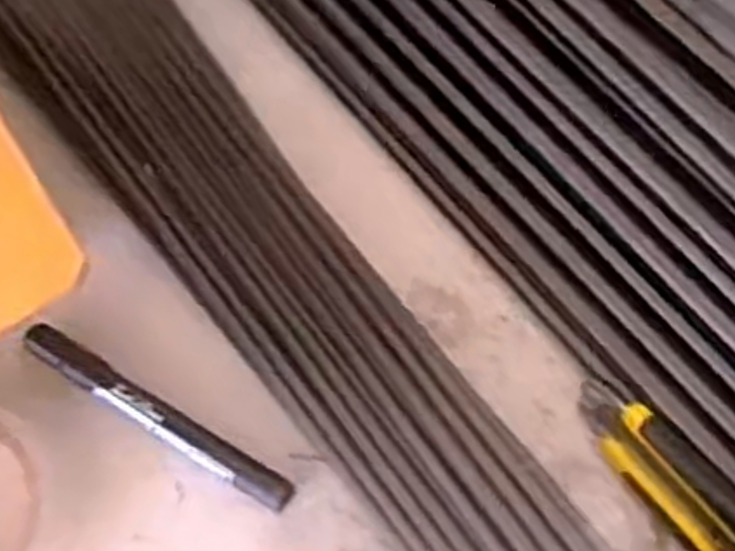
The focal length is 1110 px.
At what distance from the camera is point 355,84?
0.58 meters

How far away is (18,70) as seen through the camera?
0.58 metres

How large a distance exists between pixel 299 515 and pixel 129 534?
0.07 m

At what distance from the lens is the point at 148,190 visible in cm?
54.1

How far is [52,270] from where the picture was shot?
43.8 cm

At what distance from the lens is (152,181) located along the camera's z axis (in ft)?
1.78

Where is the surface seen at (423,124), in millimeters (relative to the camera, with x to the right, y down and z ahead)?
(30, -75, 568)

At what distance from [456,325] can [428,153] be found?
9.2 centimetres

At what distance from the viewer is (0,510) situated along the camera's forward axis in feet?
1.67

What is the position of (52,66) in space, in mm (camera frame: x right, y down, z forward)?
(-143, -98, 579)

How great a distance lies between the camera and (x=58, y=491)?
51.4 cm

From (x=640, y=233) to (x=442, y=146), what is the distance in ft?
0.35

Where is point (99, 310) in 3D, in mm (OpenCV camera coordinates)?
(-115, 16, 540)

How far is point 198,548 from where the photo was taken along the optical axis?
0.50 meters

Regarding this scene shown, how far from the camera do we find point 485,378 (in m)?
0.51
